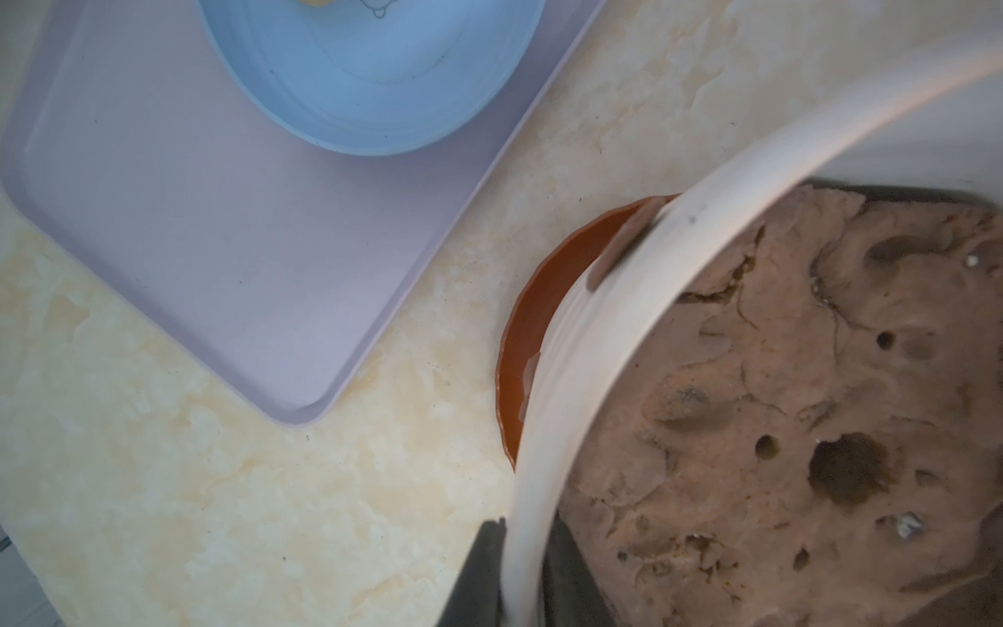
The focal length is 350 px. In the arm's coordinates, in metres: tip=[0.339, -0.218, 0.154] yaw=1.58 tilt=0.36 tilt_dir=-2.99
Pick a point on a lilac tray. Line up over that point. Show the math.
Lilac tray: pixel (189, 216)
Spot straight below the gripper: (521, 392)
Error right in the picture ≈ -0.213 m
Error up in the picture ≈ 0.104 m
Picture right, in the arm's axes = (cos(yaw), sin(yaw)) = (cos(1.58), sin(1.58)) = (-0.009, 1.000)
Picture up, in the arm's axes = (-sin(yaw), cos(yaw)) = (-1.000, -0.009)
Move = error right * picture right + error up * picture up = -0.213 * (-0.009, 1.000) + 0.104 * (-1.000, -0.009) = (-0.102, -0.214) m
Target = tip + move = (0.339, -0.218) + (-0.102, -0.214) = (0.237, -0.432) m
Distance to move = sqrt((-0.102)^2 + (-0.214)^2) = 0.237 m
Lined up before moving (within 0.02 m)? 0.237 >= 0.02, so no
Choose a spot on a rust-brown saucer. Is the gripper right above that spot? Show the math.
Rust-brown saucer: pixel (514, 336)
Spot straight below the gripper: (521, 392)
Error right in the picture ≈ -0.004 m
Error up in the picture ≈ 0.033 m
Picture right, in the arm's axes = (cos(yaw), sin(yaw)) = (cos(1.58), sin(1.58)) = (-0.009, 1.000)
Picture up, in the arm's axes = (-sin(yaw), cos(yaw)) = (-1.000, -0.009)
Move = error right * picture right + error up * picture up = -0.004 * (-0.009, 1.000) + 0.033 * (-1.000, -0.009) = (-0.033, -0.004) m
Target = tip + move = (0.339, -0.218) + (-0.033, -0.004) = (0.306, -0.222) m
Distance to move = sqrt((-0.033)^2 + (-0.004)^2) = 0.033 m
Lined up (within 0.02 m)? 0.033 >= 0.02, so no
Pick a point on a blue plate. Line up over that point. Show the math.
Blue plate: pixel (374, 81)
Spot straight below the gripper: (521, 392)
Error right in the picture ≈ -0.084 m
Error up in the picture ≈ 0.171 m
Picture right, in the arm's axes = (cos(yaw), sin(yaw)) = (cos(1.58), sin(1.58)) = (-0.009, 1.000)
Picture up, in the arm's axes = (-sin(yaw), cos(yaw)) = (-1.000, -0.009)
Move = error right * picture right + error up * picture up = -0.084 * (-0.009, 1.000) + 0.171 * (-1.000, -0.009) = (-0.170, -0.086) m
Target = tip + move = (0.339, -0.218) + (-0.170, -0.086) = (0.169, -0.304) m
Distance to move = sqrt((-0.170)^2 + (-0.086)^2) = 0.191 m
Lined up before moving (within 0.02 m)? 0.191 >= 0.02, so no
